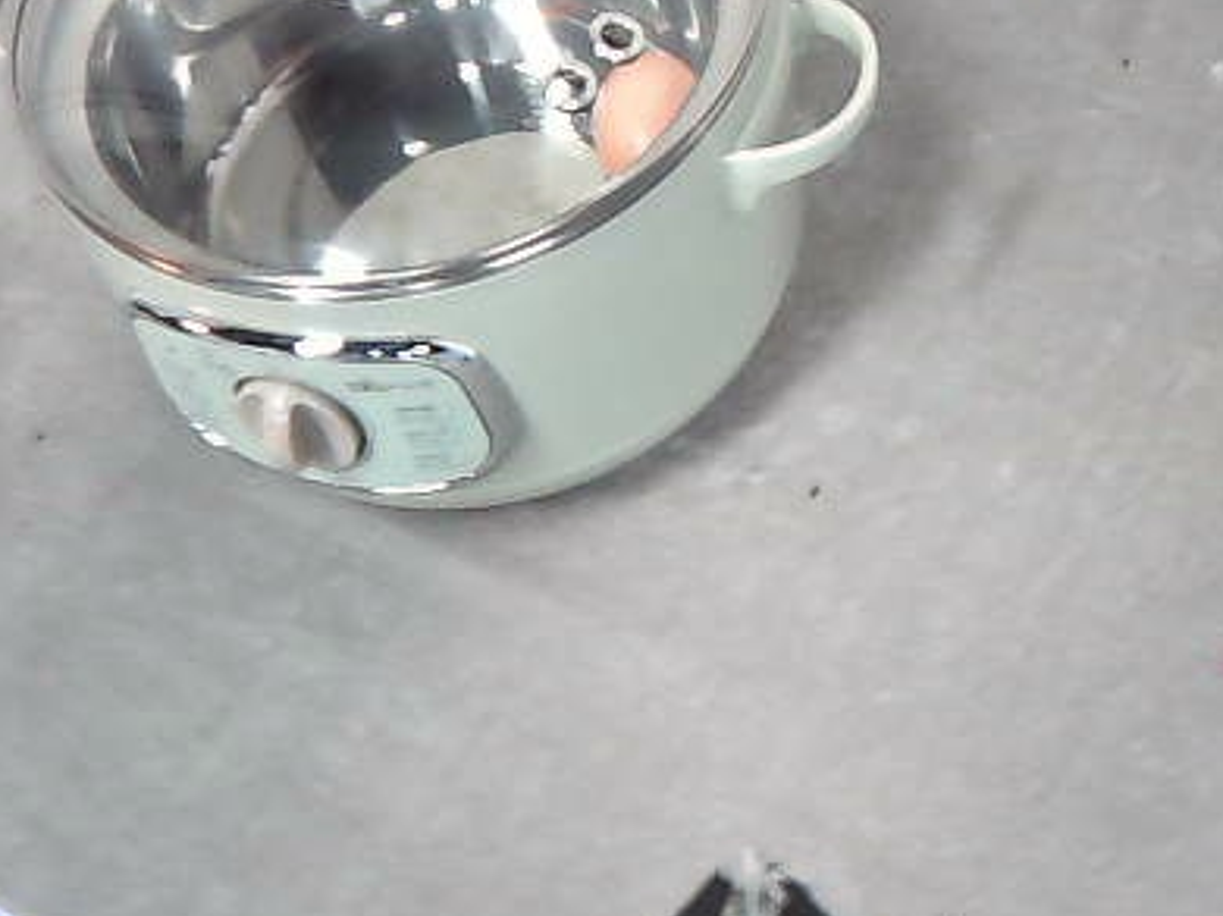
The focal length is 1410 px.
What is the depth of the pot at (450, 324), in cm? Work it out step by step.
True span ≈ 22.5 cm
Opposite edges: (58, 197), (798, 197)
Apparent span = 798 - 58 = 740 px
Distance from the camera = focal length · true span / apparent span = 1410 · 22.5 / 740 = 42.9 cm
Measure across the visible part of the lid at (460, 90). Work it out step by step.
True span ≈ 21.9 cm
Opposite edges: (17, 90), (729, 90)
Apparent span = 729 - 17 = 712 px
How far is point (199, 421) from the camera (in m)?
0.47
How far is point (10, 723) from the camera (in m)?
0.49
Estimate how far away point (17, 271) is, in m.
0.58
